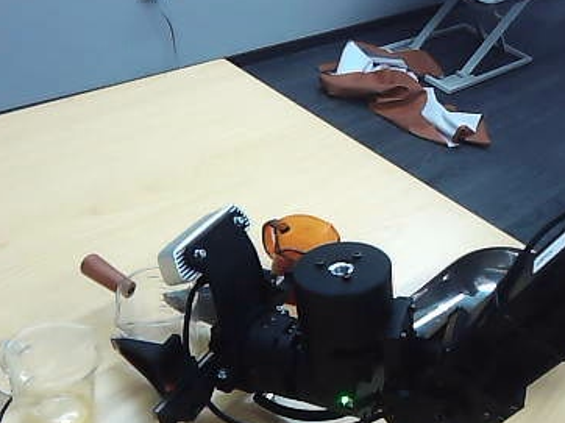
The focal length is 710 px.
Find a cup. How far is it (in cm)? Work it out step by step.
Position in the image: (50, 358)
Edges: (10, 382), (92, 382)
Apparent span = 92 - 10 = 82 px
Actual span: about 5.7 cm
Distance = focal length * actual span / apparent span = 710 * 5.7 / 82 = 49.4 cm
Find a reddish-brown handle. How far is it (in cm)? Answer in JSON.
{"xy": [95, 267], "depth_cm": 56.5}
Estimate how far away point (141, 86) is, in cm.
87.8
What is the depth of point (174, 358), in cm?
48.2
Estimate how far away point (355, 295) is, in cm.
39.3
